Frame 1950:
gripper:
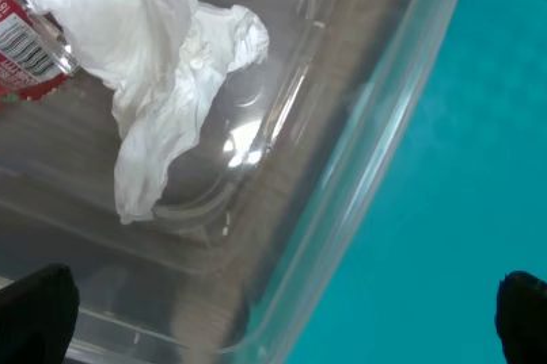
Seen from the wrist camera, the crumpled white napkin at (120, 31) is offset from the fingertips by 0.062 metres left.
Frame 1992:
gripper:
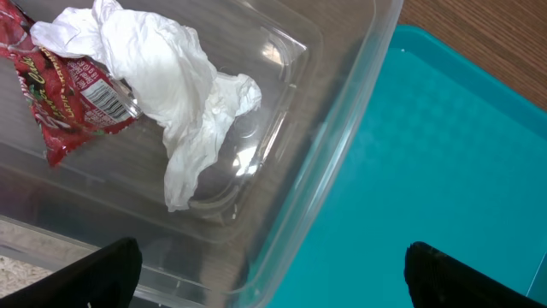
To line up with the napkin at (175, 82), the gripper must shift left.
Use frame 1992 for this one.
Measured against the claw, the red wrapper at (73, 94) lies left.
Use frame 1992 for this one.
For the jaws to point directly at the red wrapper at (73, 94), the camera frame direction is up.
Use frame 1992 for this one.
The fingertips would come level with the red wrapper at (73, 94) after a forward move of 0.098 metres.
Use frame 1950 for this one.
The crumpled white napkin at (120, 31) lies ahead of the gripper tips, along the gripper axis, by 0.091 metres.
